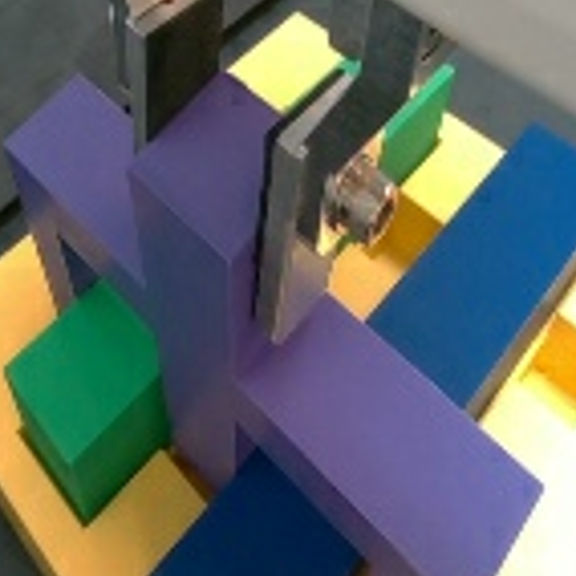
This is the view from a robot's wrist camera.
[request] Q: distance between the spot at pixel (x=152, y=484) and the spot at pixel (x=245, y=62)?
(A) 0.179 meters (B) 0.275 meters
[reply] (A) 0.179 meters
[request] How far is the spot at pixel (x=168, y=419) located from the spot at pixel (x=537, y=448)?
(A) 0.080 meters (B) 0.124 meters
[reply] (B) 0.124 meters
[request] Checking: how far is the spot at pixel (x=245, y=62) from my camera right now?
(A) 0.323 meters (B) 0.186 meters
[reply] (A) 0.323 meters
[request] quick check: the spot at pixel (x=204, y=306) or the spot at pixel (x=537, y=448) closer to cam?
(A) the spot at pixel (x=537, y=448) (B) the spot at pixel (x=204, y=306)
[reply] (B) the spot at pixel (x=204, y=306)
[request] distance from camera to the spot at pixel (x=200, y=46)?
(A) 0.449 meters (B) 0.806 meters (C) 0.250 meters (D) 0.139 meters
[reply] (D) 0.139 meters
[request] Depth to the spot at pixel (x=152, y=484), please.
(A) 0.296 meters (B) 0.429 meters (C) 0.205 meters
[reply] (C) 0.205 meters
